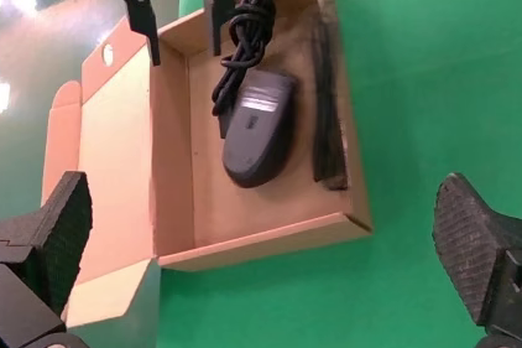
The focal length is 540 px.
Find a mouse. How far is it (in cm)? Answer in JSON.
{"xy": [260, 136], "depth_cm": 45.3}
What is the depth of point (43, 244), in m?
0.121
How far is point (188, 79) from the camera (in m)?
0.558
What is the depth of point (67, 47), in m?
1.898
